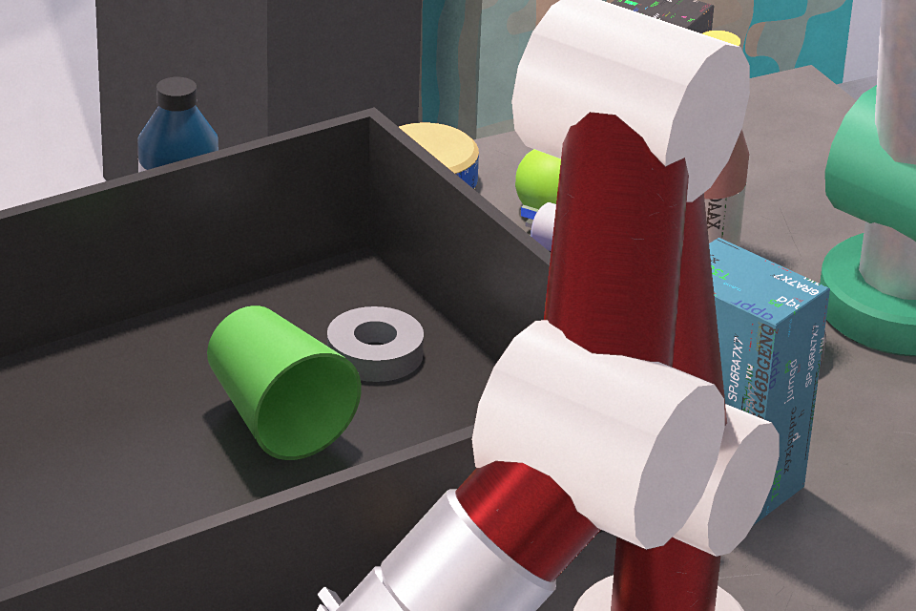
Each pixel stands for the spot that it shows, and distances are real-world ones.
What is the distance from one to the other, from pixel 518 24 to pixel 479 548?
86.75 inches

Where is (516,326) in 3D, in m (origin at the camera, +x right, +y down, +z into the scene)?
(0.043, 0.016, 1.951)

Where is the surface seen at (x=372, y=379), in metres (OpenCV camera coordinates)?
(-0.062, 0.054, 1.964)

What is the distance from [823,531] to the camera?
1.840m

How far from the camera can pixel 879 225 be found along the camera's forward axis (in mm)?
2010

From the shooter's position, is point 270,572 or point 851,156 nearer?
point 270,572

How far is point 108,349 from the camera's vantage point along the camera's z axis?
1.988 metres

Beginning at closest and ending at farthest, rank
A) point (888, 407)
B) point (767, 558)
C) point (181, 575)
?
point (181, 575) → point (767, 558) → point (888, 407)

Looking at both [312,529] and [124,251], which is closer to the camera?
[312,529]

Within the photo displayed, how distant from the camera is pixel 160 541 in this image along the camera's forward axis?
1613 mm

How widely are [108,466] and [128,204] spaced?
0.696 feet

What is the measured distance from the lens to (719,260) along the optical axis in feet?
5.952

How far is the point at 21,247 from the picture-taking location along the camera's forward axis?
6.355 feet

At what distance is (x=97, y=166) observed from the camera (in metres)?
3.695

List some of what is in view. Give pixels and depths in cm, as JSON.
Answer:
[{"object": "cup", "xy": [297, 396], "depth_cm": 191.9}]

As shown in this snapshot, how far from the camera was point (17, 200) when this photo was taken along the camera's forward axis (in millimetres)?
3614

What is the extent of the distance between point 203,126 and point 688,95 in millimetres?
745

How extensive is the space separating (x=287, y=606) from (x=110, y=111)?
1.957 meters
